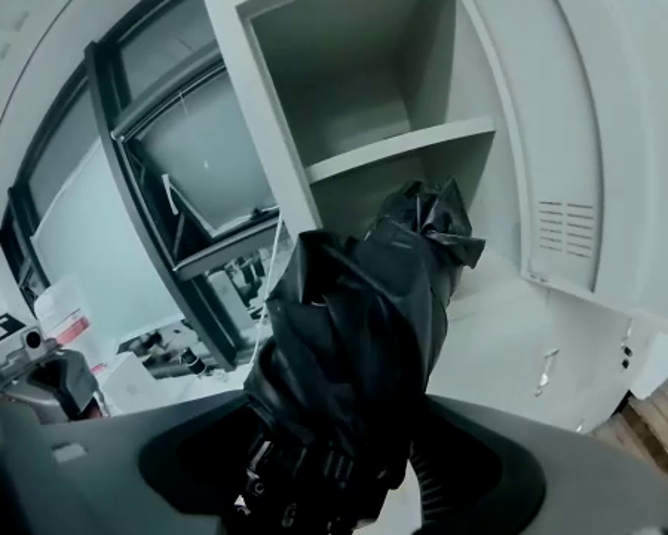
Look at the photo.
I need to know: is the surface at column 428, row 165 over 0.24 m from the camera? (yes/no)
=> yes
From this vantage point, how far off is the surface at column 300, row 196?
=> 0.236 m
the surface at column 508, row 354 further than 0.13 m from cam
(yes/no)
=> yes
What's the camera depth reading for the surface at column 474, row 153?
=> 0.314 m
